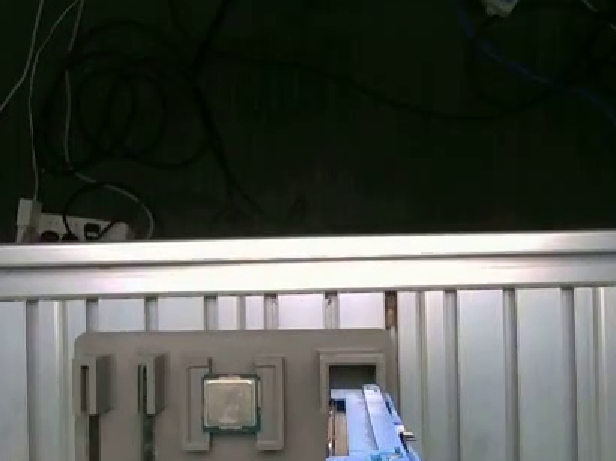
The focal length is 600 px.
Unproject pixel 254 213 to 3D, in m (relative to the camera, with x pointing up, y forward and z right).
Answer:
(0.032, 1.246, -0.109)

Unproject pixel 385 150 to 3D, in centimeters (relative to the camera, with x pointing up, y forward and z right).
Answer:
(16.4, 125.2, 16.2)

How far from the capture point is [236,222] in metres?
1.245

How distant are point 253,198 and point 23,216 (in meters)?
0.467

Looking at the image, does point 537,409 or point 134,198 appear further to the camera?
point 134,198

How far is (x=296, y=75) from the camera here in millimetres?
1273

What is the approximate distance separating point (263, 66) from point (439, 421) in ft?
3.357

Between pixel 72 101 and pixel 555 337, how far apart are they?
1169 millimetres

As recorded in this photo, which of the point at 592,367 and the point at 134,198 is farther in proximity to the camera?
the point at 134,198

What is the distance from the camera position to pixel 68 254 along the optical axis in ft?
1.321

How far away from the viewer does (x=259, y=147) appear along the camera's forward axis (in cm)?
126.1

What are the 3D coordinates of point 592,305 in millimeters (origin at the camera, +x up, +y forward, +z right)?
(-51, 389, 193)

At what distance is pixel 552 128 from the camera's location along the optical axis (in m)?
1.251

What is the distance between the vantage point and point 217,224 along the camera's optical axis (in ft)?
4.090

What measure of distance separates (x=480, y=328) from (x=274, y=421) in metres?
0.150

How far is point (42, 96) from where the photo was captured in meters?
1.298

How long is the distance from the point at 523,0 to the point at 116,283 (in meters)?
1.174

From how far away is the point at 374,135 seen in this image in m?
1.256

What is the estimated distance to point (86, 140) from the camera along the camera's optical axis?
50.45 inches

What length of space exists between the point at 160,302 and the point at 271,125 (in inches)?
35.66

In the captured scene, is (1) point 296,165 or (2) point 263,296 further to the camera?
(1) point 296,165
